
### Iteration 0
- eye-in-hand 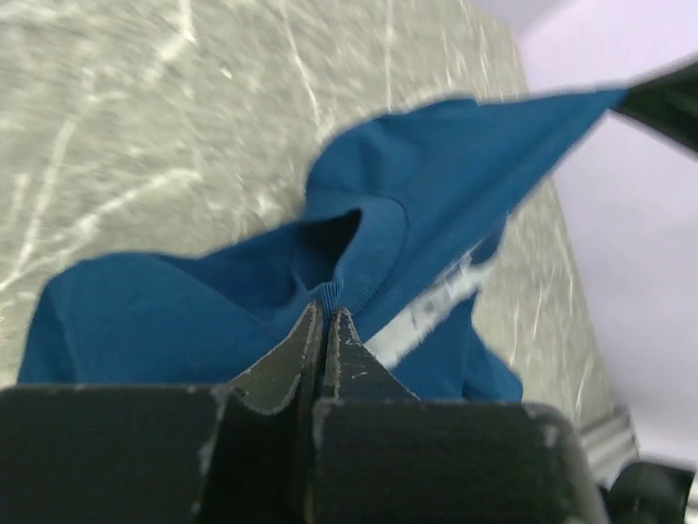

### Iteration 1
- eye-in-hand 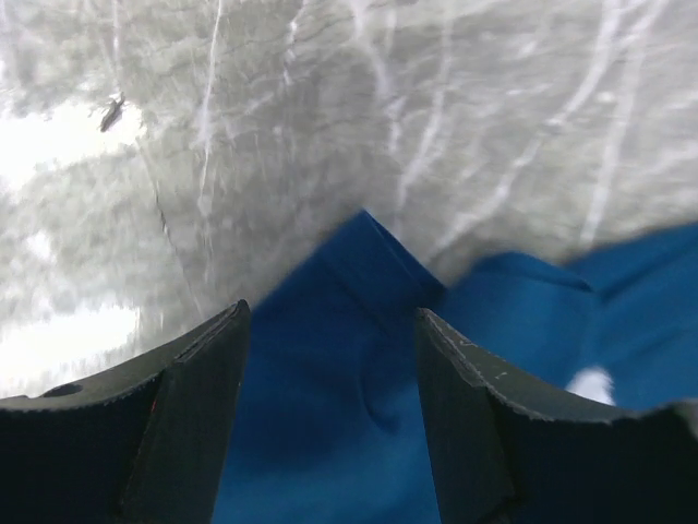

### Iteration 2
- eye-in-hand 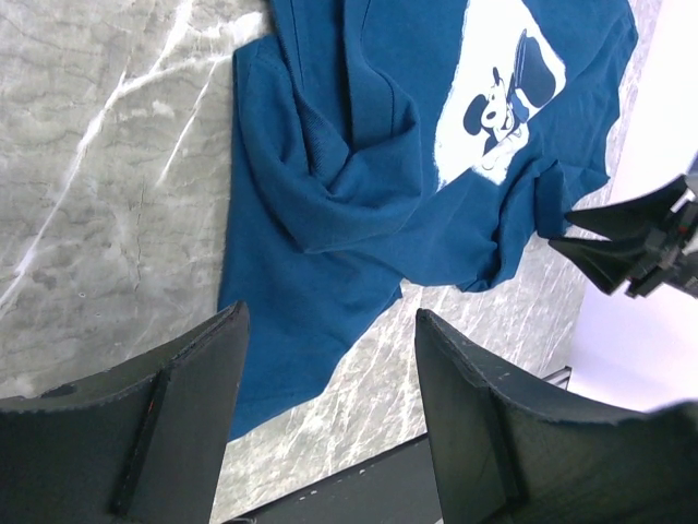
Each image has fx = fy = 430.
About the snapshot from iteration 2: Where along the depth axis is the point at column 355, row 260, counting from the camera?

24.3 centimeters.

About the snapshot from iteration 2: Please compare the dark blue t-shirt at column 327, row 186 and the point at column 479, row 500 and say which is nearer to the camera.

The point at column 479, row 500.

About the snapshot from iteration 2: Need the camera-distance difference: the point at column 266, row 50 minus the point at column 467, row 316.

-22.4 centimeters.

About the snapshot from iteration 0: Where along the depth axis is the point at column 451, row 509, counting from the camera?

2.9 centimeters.

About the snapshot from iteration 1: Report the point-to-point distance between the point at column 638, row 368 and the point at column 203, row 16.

26.5 centimeters.

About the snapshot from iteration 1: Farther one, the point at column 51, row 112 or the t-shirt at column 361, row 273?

The t-shirt at column 361, row 273.

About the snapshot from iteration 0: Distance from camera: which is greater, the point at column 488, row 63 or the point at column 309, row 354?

The point at column 488, row 63.

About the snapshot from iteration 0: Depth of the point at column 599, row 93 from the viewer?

29.4 centimeters.

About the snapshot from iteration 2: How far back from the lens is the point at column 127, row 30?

15.5 centimeters.

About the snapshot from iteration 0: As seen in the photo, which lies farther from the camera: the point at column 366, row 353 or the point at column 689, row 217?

The point at column 689, row 217.

